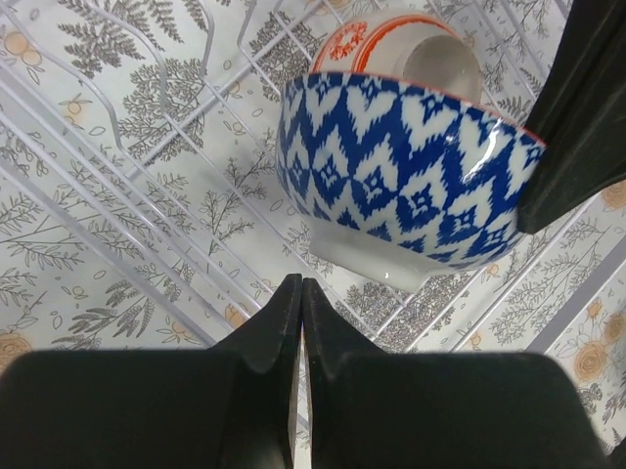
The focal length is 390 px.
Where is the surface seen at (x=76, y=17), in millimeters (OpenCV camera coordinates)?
(-134, -129, 221)

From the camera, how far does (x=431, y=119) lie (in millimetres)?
106

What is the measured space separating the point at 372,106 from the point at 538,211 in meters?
0.06

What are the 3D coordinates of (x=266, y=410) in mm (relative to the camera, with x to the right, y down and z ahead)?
(-5, 24, 52)

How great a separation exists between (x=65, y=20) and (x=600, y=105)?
0.869ft

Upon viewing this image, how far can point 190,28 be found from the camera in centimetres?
23.8

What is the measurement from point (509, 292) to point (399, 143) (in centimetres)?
27.9

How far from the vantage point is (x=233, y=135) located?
0.832 ft

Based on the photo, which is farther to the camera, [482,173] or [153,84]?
[153,84]

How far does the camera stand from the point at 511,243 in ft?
0.42

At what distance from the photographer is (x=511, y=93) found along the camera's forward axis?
1.002ft

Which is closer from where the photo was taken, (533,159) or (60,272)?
(533,159)

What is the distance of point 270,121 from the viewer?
10.19 inches

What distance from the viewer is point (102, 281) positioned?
245 millimetres

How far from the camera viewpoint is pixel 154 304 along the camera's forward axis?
255 mm

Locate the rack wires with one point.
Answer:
[147, 215]

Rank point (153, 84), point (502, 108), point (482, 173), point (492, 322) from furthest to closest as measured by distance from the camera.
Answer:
1. point (492, 322)
2. point (502, 108)
3. point (153, 84)
4. point (482, 173)

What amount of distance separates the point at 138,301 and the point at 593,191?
0.25m
